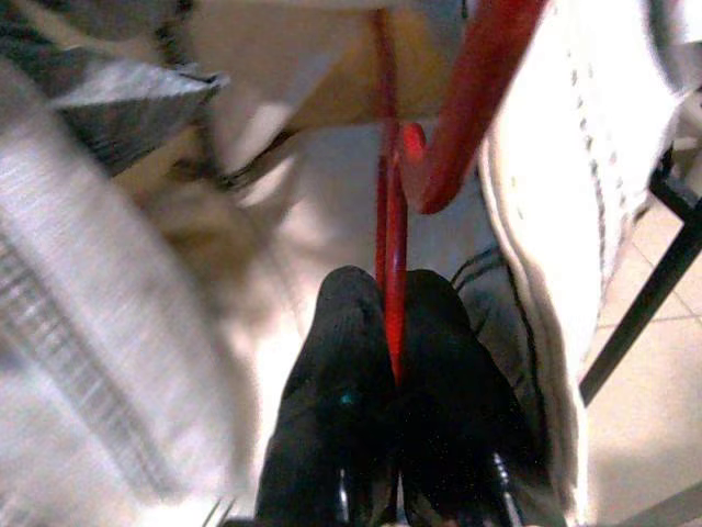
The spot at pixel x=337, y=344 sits 65 millimeters from the camera.
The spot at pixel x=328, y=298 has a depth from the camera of 77 millimeters.
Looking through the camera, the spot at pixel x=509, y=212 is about 65 millimeters away.
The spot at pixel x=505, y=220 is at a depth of 65 millimeters.
